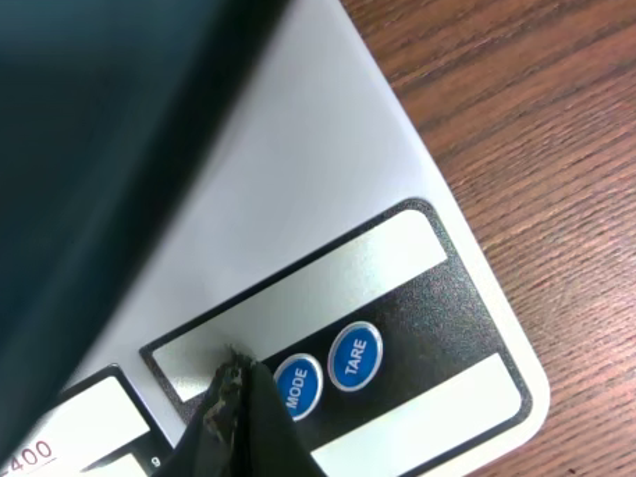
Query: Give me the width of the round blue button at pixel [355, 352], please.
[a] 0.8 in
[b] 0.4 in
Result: [b] 0.4 in
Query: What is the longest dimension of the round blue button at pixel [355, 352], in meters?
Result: 0.016 m
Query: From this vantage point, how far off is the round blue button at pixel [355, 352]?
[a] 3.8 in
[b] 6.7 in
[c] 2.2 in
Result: [a] 3.8 in
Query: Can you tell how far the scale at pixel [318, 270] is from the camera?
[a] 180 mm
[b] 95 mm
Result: [b] 95 mm
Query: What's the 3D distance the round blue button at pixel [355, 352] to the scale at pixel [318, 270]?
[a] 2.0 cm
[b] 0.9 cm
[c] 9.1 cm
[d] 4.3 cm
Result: [a] 2.0 cm
